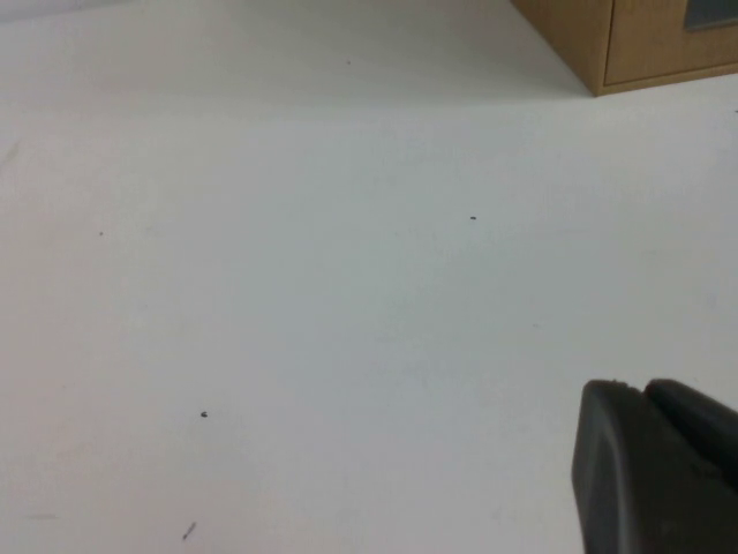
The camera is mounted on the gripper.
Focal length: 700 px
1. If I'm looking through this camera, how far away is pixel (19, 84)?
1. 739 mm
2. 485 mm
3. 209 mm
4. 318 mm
2
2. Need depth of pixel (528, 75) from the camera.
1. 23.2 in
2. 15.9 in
2
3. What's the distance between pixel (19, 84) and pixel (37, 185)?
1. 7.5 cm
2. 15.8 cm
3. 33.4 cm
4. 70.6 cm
2
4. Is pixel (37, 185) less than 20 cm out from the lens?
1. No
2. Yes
1
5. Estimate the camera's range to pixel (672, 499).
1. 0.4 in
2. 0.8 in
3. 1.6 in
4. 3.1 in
4
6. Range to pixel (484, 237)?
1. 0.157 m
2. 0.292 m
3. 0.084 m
2
